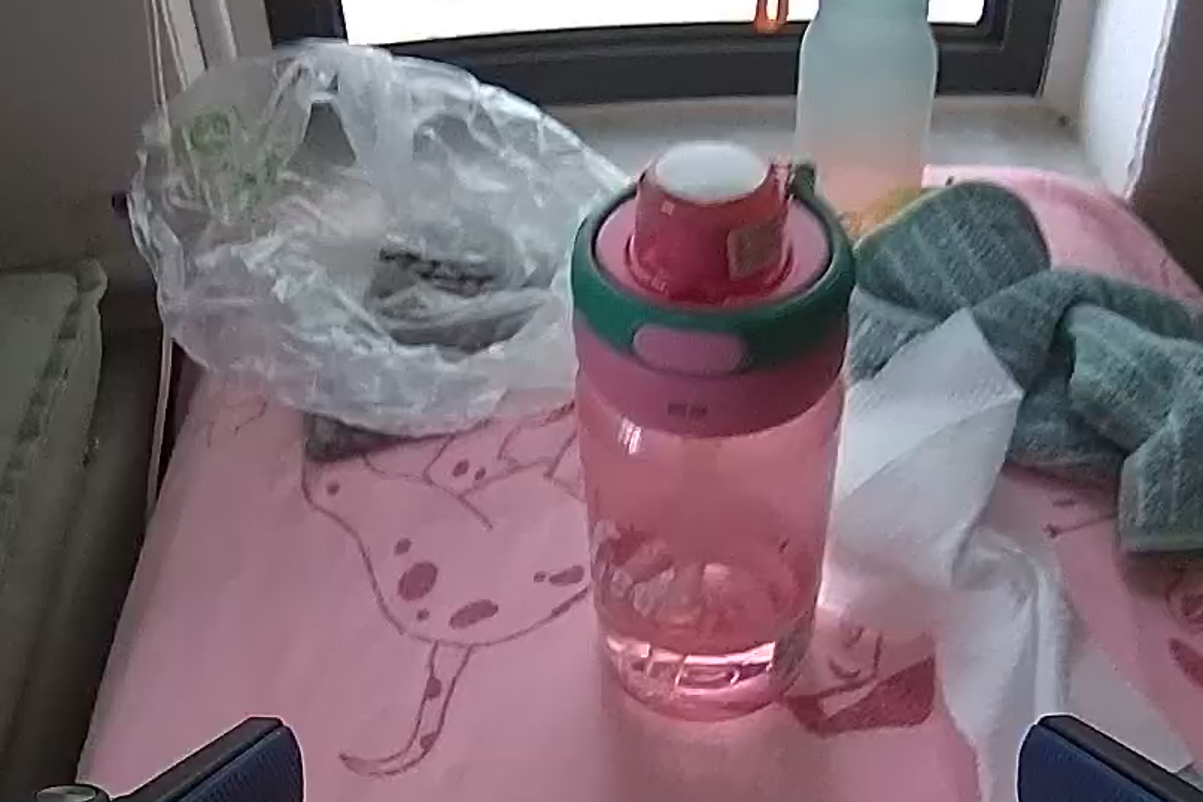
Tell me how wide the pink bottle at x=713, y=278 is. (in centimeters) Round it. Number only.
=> 7
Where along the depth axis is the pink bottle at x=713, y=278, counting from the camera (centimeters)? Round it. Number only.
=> 26
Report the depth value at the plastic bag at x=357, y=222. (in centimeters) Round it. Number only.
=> 48
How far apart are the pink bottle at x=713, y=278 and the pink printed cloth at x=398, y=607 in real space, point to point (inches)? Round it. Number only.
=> 7
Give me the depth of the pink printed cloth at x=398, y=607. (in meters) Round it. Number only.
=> 0.39
